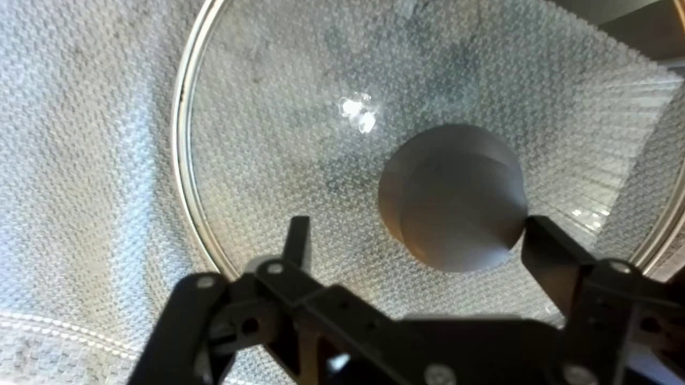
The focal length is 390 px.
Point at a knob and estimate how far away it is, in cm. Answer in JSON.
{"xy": [452, 201], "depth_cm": 14.9}
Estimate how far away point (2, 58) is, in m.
0.184
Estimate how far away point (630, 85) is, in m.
0.186
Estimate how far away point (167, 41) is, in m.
0.180
